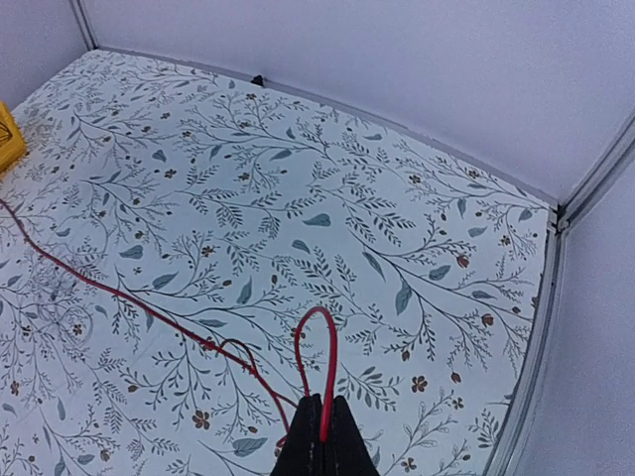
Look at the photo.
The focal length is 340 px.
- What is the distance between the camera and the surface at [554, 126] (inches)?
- It's roughly 14.2 in from the lens.
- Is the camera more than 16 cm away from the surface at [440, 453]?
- Yes.
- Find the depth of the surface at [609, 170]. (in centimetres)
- 32.8 cm from the camera.
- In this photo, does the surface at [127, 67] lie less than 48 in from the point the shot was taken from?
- Yes.
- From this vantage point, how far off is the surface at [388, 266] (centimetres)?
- The surface at [388, 266] sits about 35.9 cm away.
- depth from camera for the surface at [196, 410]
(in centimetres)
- 27.4 cm or so.
